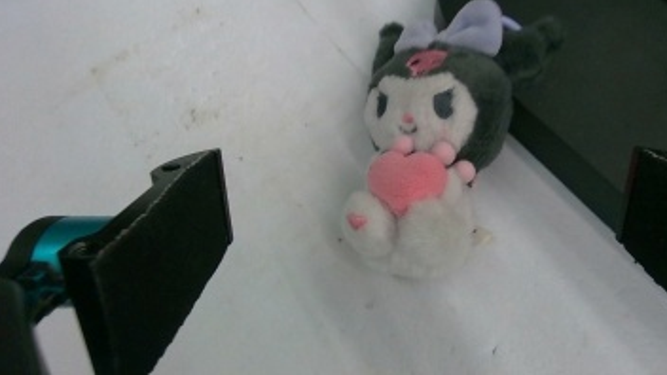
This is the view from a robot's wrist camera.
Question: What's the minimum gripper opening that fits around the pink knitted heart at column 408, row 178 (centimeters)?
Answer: 2.7

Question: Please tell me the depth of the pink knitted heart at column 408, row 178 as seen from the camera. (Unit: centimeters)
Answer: 15.1

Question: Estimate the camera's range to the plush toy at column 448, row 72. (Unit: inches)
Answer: 6.5

